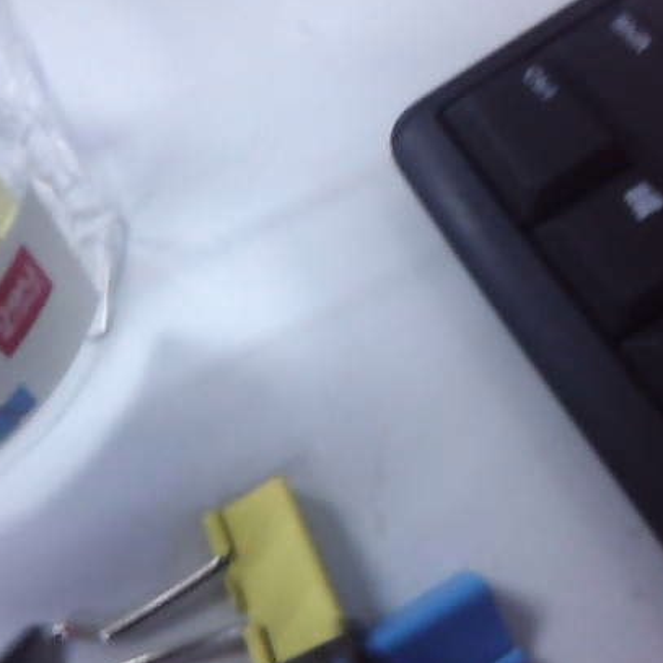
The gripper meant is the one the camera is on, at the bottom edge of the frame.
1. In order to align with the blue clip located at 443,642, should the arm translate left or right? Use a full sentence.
The lateral correction needed for the blue clip located at 443,642 is to the right.
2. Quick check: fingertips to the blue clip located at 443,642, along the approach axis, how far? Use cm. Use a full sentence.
Along the gripper's pointing direction, the blue clip located at 443,642 lies ahead of the fingertips by 0.9 cm.
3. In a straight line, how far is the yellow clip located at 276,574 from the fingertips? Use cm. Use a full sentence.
From the fingertips, the distance to the yellow clip located at 276,574 comes to 1.8 cm.
